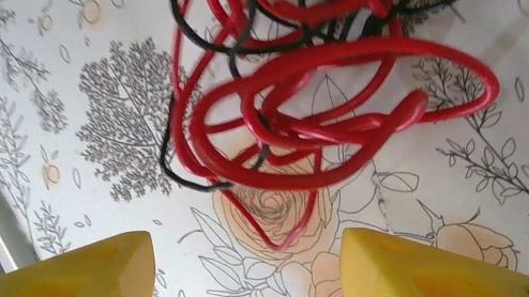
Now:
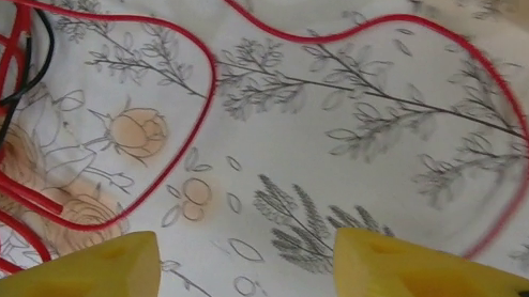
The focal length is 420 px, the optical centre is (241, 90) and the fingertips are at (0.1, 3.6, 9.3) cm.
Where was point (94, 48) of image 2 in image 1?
[455, 138]
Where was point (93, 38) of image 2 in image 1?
[459, 127]
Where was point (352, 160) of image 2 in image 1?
out of view
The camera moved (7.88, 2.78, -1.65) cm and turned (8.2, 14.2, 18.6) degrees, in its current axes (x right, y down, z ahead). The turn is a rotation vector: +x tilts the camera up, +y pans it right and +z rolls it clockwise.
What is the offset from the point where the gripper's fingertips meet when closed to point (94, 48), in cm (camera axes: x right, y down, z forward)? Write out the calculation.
Same point in image 1: (455, 138)
Lens distortion: small
Corrected for the turn = (455, 138) rotated by (-8.2, -14.2, -18.6) degrees = (353, 142)
Parallax in x = 353 - 94 = 259 px
Pixels from centre = 353 - 241 = 112 px
Depth = (focal length * move right - pixels from centre * move ahead) / parallax = (420 * 7.88 - 112 * (-1.65)) / 259 = (3309.6 - (-184.8)) / 259 = 3494.4 / 259 = 13.5 cm
Right of the camera = (x - centre x) * depth / focal length = (94 - 241) * 13.5 / 420 = -4.7 cm
Down from the camera = (y - centre y) * depth / focal length = (48 - 90) * 13.5 / 420 = -1.4 cm
Offset = (right, down, depth) - fingertips = (-4.7, -1.4, 13.5) - (0.1, 3.6, 9.3) = (-4.8, -5.0, 4.2) cm
Between the fingers? no
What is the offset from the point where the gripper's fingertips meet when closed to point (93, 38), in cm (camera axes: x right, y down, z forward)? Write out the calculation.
Same point in image 1: (459, 127)
Lens distortion: small
Corrected for the turn = (459, 127) rotated by (-8.2, -14.2, -18.6) degrees = (352, 131)
Parallax in x = 352 - 93 = 259 px
Pixels from centre = 352 - 241 = 111 px
Depth = (focal length * move right - pixels from centre * move ahead) / parallax = (420 * 7.88 - 111 * (-1.65)) / 259 = (3309.6 - (-183.15)) / 259 = 3492.75 / 259 = 13.5 cm
Right of the camera = (x - centre x) * depth / focal length = (93 - 241) * 13.5 / 420 = -4.8 cm
Down from the camera = (y - centre y) * depth / focal length = (38 - 90) * 13.5 / 420 = -1.7 cm
Offset = (right, down, depth) - fingertips = (-4.8, -1.7, 13.5) - (0.1, 3.6, 9.3) = (-4.9, -5.3, 4.2) cm
Between the fingers? no
